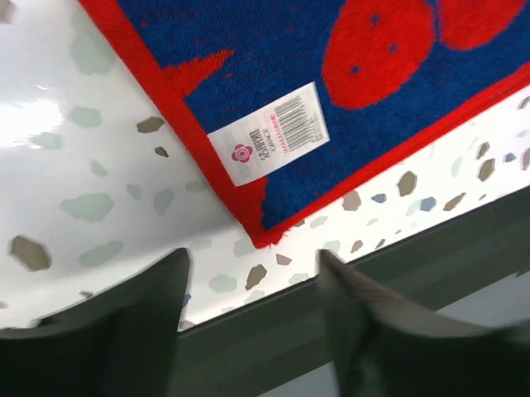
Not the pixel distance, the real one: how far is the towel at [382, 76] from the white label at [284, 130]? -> 51 millimeters
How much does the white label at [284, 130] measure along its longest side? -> 51 millimeters
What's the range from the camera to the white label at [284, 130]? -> 147 millimeters
